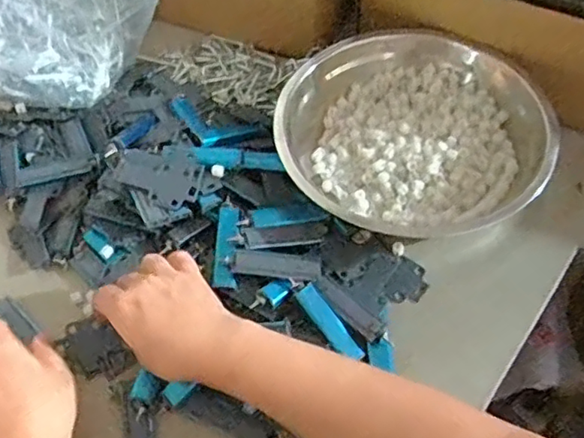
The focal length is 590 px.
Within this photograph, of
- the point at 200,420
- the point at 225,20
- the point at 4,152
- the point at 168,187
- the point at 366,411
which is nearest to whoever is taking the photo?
the point at 366,411

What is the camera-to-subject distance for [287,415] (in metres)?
0.413

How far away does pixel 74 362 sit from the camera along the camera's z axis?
0.501 metres

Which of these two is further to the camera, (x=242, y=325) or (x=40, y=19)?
(x=40, y=19)

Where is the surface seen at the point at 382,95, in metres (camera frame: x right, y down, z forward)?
(0.097, -0.132, 0.638)

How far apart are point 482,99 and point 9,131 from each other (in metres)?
0.500

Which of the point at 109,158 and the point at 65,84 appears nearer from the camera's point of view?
the point at 109,158

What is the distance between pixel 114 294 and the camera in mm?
453

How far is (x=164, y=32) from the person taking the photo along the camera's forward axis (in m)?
0.748

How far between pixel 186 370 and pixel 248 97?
342 mm

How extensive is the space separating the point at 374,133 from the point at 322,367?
279 millimetres

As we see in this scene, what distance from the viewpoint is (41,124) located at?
651 mm

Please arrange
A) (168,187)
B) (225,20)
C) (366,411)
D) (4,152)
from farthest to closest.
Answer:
1. (225,20)
2. (4,152)
3. (168,187)
4. (366,411)

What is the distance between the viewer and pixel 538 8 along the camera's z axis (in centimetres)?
55.4

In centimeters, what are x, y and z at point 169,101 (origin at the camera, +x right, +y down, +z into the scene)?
(-13.4, -12.8, 65.1)

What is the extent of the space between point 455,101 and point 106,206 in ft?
1.177

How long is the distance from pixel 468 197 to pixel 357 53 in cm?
19.1

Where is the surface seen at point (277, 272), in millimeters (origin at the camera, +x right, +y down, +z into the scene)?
(-12, 46, 506)

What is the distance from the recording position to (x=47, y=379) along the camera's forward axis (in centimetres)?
41.6

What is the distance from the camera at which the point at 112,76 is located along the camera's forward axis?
683 mm

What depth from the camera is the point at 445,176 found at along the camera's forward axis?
565 mm

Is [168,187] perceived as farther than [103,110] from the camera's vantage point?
No

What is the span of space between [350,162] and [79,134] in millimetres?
289
